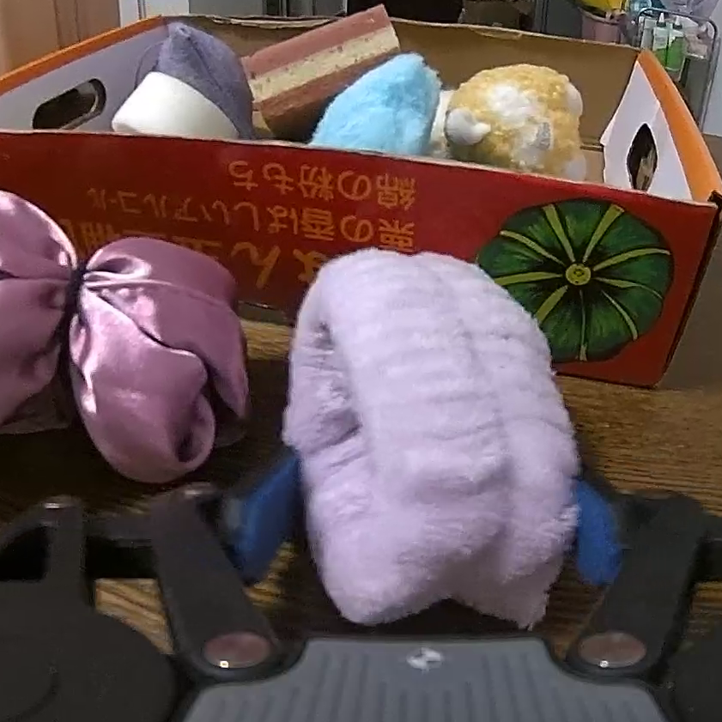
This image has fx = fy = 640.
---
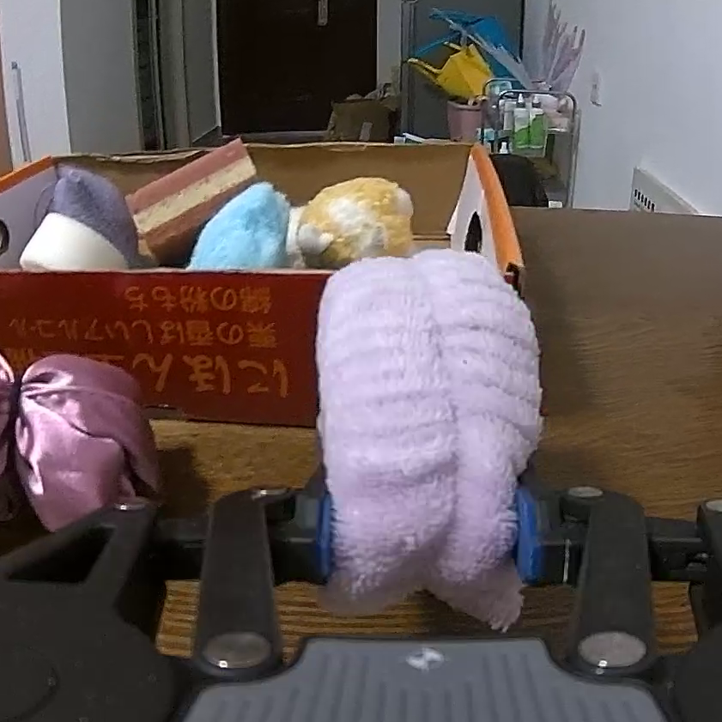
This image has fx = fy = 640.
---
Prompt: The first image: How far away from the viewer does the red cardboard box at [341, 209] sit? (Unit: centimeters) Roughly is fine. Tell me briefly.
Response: Depth: 19 cm.

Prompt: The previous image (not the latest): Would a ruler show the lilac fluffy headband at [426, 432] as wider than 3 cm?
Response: yes

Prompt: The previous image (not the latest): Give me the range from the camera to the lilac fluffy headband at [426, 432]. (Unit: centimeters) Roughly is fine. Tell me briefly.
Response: The camera is 11 cm from the lilac fluffy headband at [426, 432].

